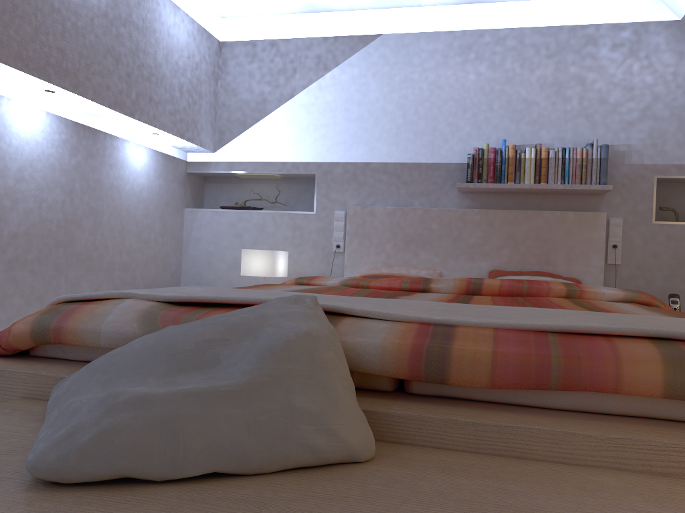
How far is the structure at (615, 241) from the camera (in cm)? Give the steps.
Endpoints: (615, 218), (614, 264)
Real size ~ 28.9 cm
Size in the image = sqrt((615 - 614)**2 + (264 - 218)**2) = 46 px
Focal length ~ 590 px
Depth = focal length * real size / size in the image = 590 * 28.9 / 46 = 370.7 cm
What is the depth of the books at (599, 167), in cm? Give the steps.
Endpoints: (592, 141), (590, 184)
Real size ~ 26.3 cm
Size in the image = sqrt((592 - 590)**2 + (184 - 141)**2) = 43 px
Depth = focal length * real size / size in the image = 590 * 26.3 / 43 = 360.9 cm
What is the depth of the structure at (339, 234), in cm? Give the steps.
Endpoints: (340, 211), (338, 252)
Real size ~ 28.9 cm
Size in the image = sqrt((340 - 338)**2 + (252 - 211)**2) = 41 px
Depth = focal length * real size / size in the image = 590 * 28.9 / 41 = 415.9 cm
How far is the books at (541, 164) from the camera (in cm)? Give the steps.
Endpoints: (540, 144), (538, 183)
Real size ~ 25.0 cm
Size in the image = sqrt((540 - 538)**2 + (183 - 144)**2) = 39 px
Depth = focal length * real size / size in the image = 590 * 25.0 / 39 = 378.2 cm
